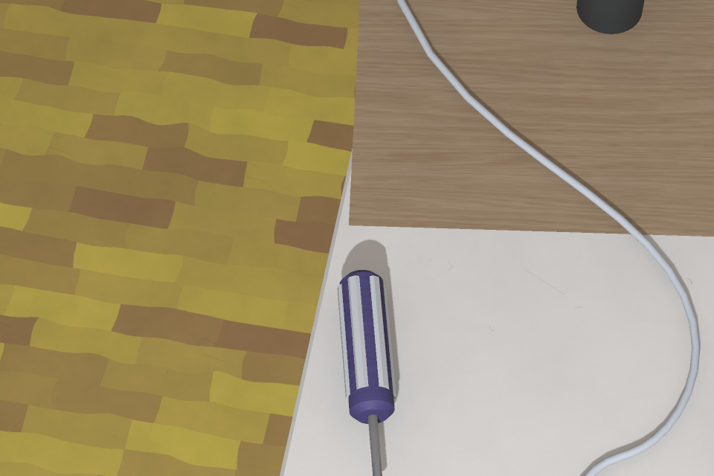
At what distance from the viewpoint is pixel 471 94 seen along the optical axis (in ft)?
3.375

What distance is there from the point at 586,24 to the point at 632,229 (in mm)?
125

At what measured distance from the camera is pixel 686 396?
934 mm

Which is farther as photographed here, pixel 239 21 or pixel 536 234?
pixel 239 21

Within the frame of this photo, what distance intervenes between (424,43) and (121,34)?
96.5 centimetres

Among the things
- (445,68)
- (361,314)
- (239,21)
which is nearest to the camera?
(361,314)

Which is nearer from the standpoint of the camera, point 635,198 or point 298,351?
point 635,198

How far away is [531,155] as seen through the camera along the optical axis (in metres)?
1.007

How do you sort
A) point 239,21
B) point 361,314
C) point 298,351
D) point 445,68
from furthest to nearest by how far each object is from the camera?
point 239,21 > point 298,351 > point 445,68 > point 361,314

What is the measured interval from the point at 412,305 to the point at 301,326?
835 millimetres

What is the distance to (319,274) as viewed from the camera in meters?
1.823

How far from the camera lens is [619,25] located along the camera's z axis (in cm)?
104.1

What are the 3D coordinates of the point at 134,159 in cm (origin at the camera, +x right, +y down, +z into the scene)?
(-20.3, -7.2, 189.0)

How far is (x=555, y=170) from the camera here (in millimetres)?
1000

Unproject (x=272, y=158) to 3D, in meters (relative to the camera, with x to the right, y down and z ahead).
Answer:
(-0.077, -0.072, 1.889)

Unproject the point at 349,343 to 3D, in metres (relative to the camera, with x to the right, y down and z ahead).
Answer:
(-0.003, 0.048, 0.934)

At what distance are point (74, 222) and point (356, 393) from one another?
0.972 meters

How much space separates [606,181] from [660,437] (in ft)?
0.459

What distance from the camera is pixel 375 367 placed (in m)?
0.924

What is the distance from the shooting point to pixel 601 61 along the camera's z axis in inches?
40.91

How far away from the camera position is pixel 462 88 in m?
1.026

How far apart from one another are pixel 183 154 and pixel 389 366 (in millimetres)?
987

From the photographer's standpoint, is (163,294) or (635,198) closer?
(635,198)
